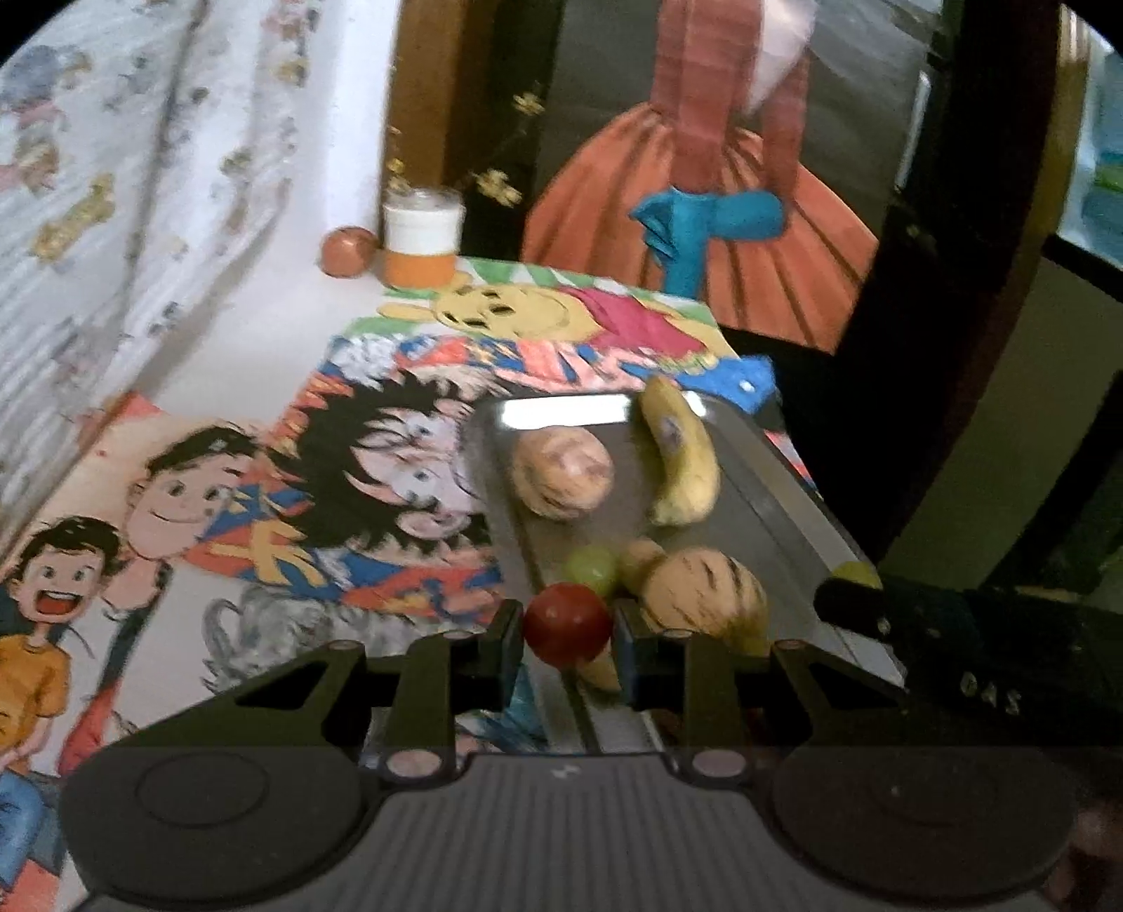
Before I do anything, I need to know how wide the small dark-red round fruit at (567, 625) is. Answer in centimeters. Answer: Roughly 2.5cm.
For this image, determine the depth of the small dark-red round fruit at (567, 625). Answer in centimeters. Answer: I'd estimate 14.6cm.
